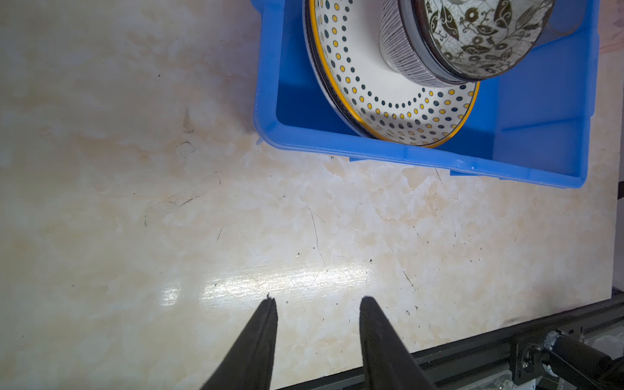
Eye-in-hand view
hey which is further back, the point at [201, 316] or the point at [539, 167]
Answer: the point at [539, 167]
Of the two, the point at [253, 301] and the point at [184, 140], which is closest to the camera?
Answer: the point at [184, 140]
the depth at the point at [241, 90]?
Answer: 21.7 cm
